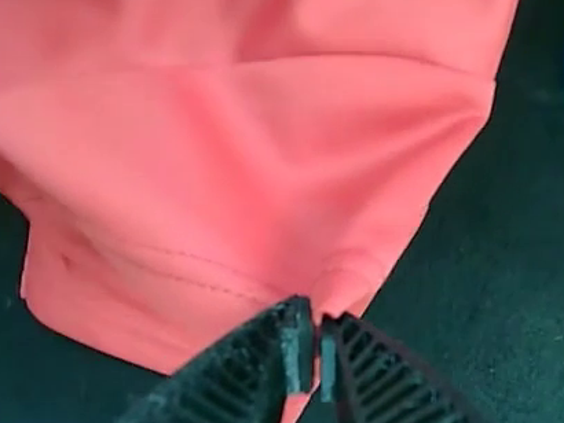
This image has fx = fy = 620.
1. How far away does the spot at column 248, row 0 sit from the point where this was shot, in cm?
18.8 cm
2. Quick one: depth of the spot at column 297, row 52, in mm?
183 mm
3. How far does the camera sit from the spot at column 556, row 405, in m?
0.239 m
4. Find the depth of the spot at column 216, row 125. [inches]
7.3 in
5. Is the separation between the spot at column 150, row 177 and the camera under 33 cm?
Yes
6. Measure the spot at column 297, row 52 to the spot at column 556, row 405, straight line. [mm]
171 mm
